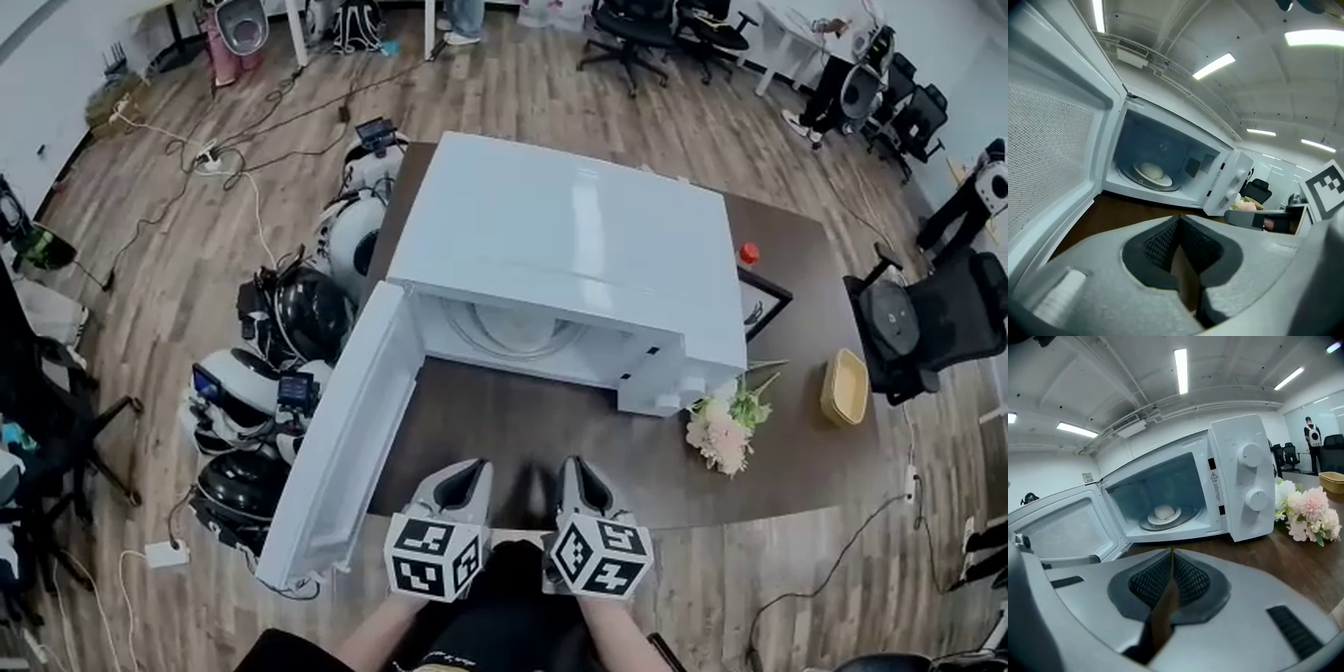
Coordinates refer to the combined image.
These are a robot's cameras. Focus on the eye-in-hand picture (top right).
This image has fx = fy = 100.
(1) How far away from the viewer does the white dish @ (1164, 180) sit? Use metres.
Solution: 0.340 m
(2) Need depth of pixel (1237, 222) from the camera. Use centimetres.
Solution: 12.2 cm
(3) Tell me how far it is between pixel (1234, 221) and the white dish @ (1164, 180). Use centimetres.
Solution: 25.1 cm
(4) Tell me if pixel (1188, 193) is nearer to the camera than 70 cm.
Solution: yep
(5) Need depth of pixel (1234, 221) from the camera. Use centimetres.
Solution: 12.8 cm
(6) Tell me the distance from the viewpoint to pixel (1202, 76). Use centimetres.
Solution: 191.3 cm
